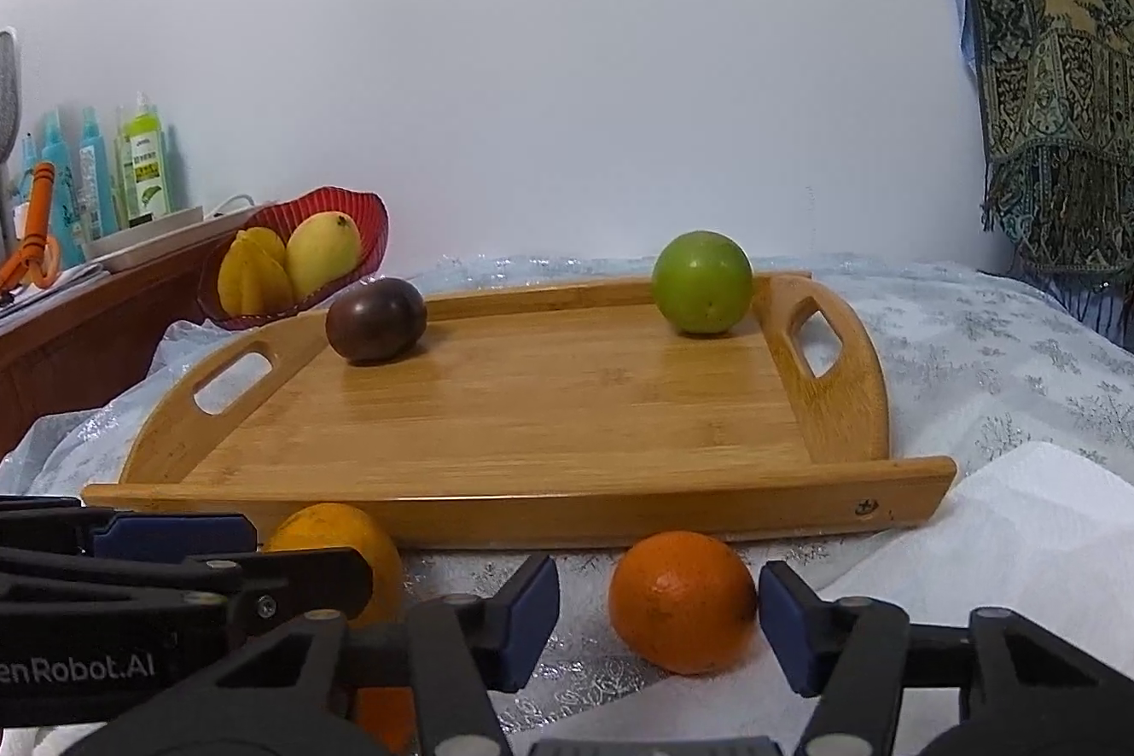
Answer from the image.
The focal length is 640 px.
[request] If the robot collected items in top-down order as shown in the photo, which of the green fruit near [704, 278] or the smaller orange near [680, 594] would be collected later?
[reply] The smaller orange
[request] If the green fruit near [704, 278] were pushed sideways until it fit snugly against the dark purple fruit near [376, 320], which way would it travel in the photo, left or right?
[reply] Left
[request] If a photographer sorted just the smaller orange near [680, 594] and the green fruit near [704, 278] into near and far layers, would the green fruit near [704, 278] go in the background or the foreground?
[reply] The background
